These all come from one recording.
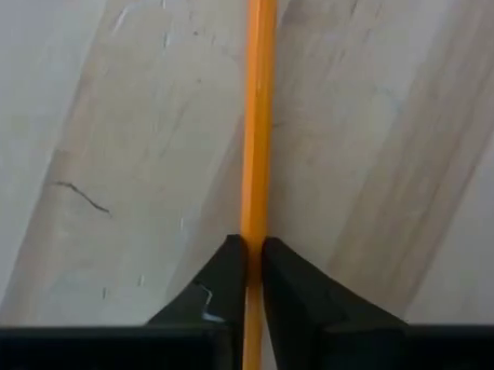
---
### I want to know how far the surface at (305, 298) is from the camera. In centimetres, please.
That's 6.6cm.

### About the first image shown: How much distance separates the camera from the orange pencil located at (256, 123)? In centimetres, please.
Depth: 8.0cm.

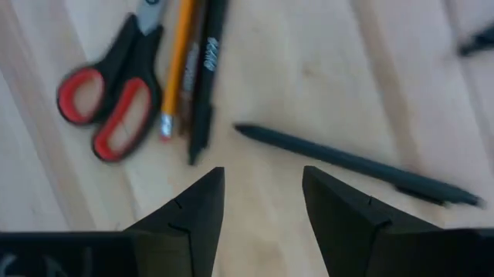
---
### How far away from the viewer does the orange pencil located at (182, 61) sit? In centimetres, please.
I'd estimate 16.4cm.

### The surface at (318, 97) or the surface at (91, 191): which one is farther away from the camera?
The more distant is the surface at (91, 191).

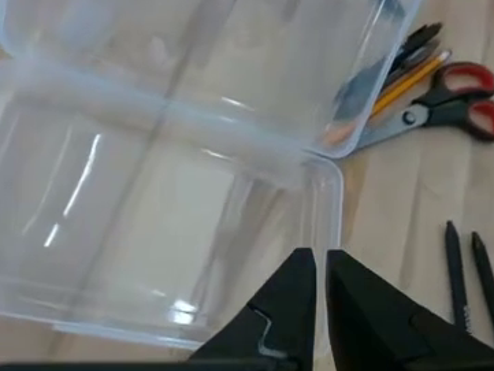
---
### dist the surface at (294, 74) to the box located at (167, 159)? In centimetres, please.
That's roughly 11.5cm.

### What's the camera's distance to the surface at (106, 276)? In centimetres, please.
About 23.8cm from the camera.

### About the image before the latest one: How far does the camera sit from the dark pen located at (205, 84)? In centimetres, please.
The depth is 16.0cm.

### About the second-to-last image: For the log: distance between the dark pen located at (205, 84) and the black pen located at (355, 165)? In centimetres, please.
About 10.4cm.

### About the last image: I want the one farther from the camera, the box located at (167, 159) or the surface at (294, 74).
That's the surface at (294, 74).

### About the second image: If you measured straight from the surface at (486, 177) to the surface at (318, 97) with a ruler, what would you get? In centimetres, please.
Close to 10.1cm.

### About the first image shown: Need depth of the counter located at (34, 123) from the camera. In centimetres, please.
7.6cm from the camera.

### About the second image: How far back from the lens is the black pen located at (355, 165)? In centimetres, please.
Somewhere near 14.8cm.

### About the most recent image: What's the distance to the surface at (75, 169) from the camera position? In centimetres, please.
I'd estimate 24.9cm.

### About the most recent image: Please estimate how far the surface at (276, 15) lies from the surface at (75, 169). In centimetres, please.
Looks like 18.2cm.

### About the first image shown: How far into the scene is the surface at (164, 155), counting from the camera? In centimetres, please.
Close to 8.0cm.

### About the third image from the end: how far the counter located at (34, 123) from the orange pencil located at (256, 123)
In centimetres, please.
approx 5.0cm

